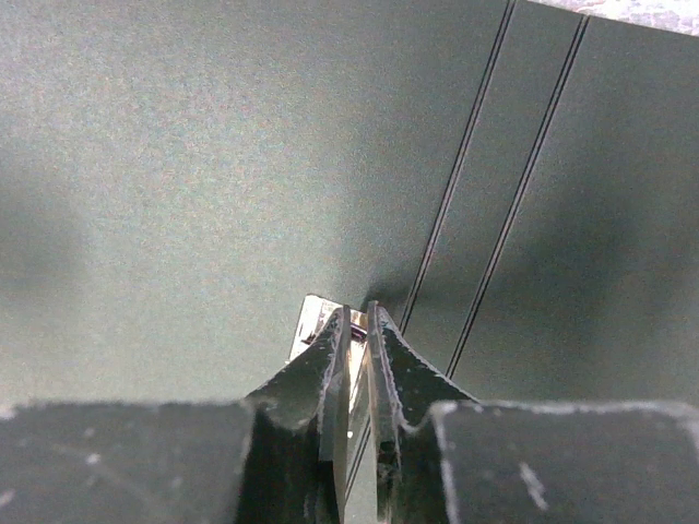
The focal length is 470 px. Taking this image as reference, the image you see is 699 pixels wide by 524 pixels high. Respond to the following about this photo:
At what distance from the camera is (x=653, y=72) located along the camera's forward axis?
0.394 feet

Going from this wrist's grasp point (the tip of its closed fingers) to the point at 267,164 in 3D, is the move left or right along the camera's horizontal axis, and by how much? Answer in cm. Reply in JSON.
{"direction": "left", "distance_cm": 3.1}

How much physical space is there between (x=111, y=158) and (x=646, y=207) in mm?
180

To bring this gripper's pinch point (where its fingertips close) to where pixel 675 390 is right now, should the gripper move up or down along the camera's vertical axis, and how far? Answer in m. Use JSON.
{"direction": "down", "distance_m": 0.021}

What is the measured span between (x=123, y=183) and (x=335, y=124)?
87mm

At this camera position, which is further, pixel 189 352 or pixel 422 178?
pixel 189 352

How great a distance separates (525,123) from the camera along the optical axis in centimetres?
13.3

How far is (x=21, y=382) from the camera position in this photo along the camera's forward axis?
22.6 cm

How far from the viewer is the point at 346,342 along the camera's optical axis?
0.374 feet

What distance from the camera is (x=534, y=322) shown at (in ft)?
0.474

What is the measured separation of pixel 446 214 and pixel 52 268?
0.166m

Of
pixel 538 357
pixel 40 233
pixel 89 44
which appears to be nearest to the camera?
pixel 538 357

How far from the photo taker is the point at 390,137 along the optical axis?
146 millimetres

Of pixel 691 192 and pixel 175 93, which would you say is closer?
pixel 691 192

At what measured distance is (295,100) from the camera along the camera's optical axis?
0.500ft

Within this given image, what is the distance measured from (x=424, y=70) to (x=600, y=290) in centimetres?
8.3

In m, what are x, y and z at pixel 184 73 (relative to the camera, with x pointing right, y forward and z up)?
(-0.056, 0.162, 0.064)

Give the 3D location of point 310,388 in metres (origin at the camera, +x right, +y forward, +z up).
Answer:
(-0.007, 0.083, -0.022)

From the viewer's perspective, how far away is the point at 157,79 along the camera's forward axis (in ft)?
0.544

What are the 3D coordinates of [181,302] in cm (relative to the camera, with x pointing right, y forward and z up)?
(-6.5, 18.6, -1.6)

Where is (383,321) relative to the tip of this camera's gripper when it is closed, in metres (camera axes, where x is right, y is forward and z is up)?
(0.006, -0.024, 0.001)

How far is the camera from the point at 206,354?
0.187 meters

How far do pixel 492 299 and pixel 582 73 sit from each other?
0.069 meters

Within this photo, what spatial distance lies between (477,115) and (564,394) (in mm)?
91

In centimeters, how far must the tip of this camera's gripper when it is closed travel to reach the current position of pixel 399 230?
3.0

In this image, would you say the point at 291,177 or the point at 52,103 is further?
the point at 52,103

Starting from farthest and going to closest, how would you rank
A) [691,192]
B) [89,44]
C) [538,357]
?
[89,44] → [538,357] → [691,192]
